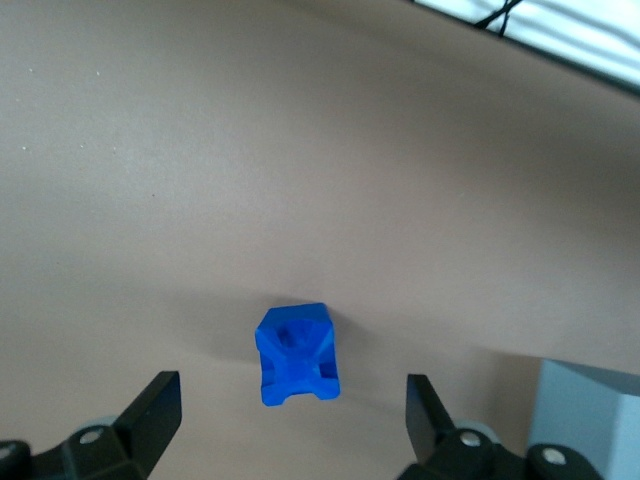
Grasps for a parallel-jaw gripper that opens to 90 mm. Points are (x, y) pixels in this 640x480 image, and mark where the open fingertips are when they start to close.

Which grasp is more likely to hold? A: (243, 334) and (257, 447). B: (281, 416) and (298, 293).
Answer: B

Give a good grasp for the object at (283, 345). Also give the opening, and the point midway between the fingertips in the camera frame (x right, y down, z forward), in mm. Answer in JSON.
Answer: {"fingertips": [[244, 360], [351, 347]], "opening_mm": 67, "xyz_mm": [-16, 70, 239]}

